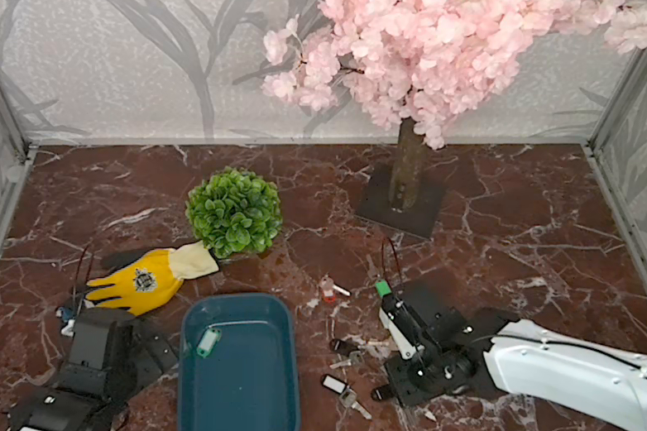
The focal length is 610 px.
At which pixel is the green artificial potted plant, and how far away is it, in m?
(235, 211), 0.953 m
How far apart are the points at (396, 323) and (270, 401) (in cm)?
25.5
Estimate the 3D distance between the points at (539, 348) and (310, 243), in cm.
54.1
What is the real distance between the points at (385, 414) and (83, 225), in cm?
61.9
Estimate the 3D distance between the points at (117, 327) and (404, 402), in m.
0.381
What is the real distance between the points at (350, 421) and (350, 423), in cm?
0.2
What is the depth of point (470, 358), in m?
0.637
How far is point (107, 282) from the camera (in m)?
0.996
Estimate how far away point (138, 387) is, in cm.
76.4
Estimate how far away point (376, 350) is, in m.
0.948
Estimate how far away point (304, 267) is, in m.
1.043
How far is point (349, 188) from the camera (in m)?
1.169
